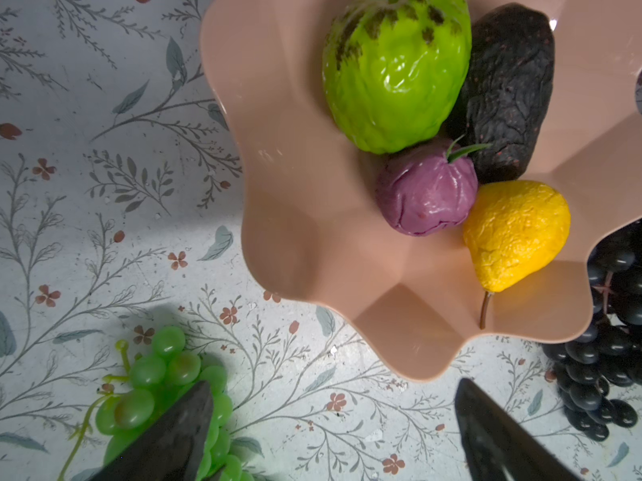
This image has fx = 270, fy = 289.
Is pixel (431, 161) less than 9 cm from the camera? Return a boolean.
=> false
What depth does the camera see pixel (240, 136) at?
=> The camera is 13.1 cm from pixel (240, 136).
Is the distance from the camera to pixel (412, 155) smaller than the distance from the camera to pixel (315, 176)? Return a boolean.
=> true
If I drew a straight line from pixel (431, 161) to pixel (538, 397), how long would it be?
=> It's about 23.3 cm.
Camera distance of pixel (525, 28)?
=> I'd say 13.0 cm.
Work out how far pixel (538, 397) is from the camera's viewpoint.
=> It's 23.0 cm away.
